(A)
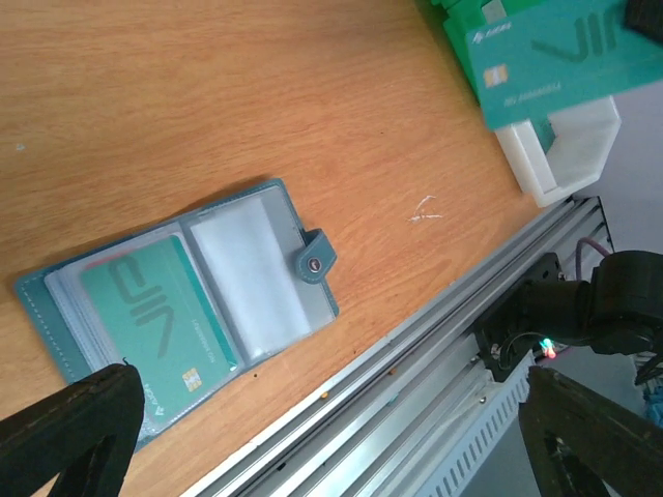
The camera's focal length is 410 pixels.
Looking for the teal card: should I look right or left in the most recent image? left
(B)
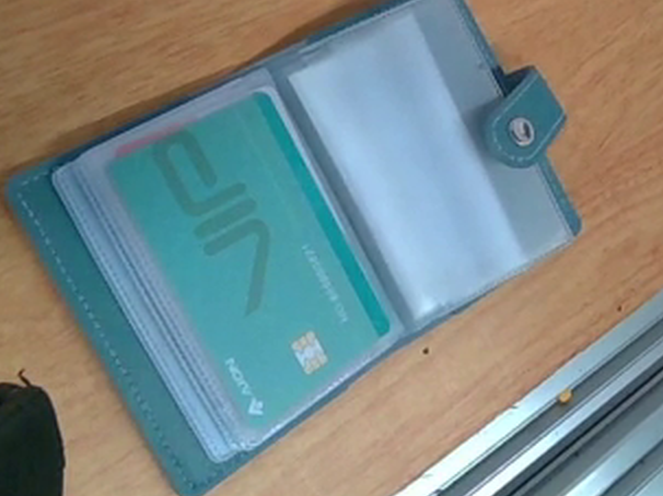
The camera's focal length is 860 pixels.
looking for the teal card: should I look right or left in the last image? left
